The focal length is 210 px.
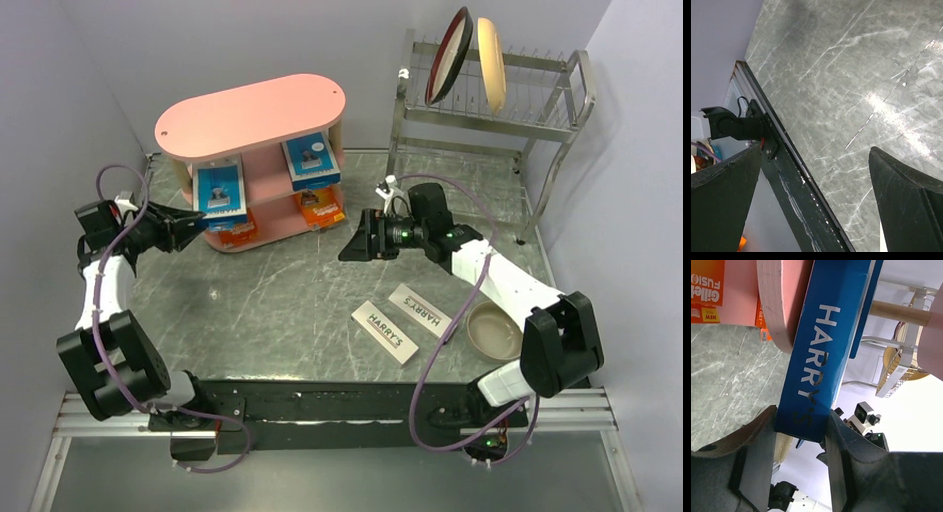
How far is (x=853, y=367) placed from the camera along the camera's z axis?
1026 millimetres

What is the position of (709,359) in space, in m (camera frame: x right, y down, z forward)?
(-0.184, -0.045, 0.344)

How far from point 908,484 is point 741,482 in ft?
0.18

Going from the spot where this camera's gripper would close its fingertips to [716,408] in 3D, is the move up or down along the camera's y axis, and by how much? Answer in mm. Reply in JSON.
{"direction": "down", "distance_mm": 27}

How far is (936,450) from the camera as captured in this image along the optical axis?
2.975 feet

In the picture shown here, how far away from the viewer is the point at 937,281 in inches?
22.87

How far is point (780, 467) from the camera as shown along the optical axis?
1.03 m

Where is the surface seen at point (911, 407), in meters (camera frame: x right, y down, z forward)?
(0.433, 0.098, 0.955)

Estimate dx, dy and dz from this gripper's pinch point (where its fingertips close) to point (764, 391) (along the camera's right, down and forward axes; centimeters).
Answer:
(-14.3, -0.2, 45.2)

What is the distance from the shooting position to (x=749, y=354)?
46.2 centimetres

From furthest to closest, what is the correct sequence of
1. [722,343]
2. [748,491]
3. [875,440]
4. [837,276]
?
[875,440], [722,343], [837,276], [748,491]

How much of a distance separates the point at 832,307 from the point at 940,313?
1.029ft

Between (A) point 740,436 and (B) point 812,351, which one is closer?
(A) point 740,436

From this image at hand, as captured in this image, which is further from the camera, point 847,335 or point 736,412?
point 736,412

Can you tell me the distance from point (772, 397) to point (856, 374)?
0.49 m

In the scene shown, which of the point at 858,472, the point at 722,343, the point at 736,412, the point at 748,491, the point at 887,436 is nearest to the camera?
the point at 858,472

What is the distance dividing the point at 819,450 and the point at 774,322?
0.94 meters

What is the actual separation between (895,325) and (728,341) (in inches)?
29.25

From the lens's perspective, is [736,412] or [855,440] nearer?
[855,440]

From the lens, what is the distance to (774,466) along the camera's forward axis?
94.6cm

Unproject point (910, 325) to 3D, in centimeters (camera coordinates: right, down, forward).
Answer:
(25.8, -16.7, 57.2)

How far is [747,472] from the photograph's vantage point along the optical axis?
0.07m

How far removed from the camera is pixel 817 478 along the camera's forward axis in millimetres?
988

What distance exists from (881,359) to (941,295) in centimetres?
62.0

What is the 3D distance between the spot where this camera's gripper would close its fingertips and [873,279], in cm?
26.0

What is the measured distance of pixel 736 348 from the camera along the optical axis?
408 millimetres

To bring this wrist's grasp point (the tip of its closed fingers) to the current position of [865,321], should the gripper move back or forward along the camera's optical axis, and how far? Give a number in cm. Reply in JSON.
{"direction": "forward", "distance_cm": 17.4}
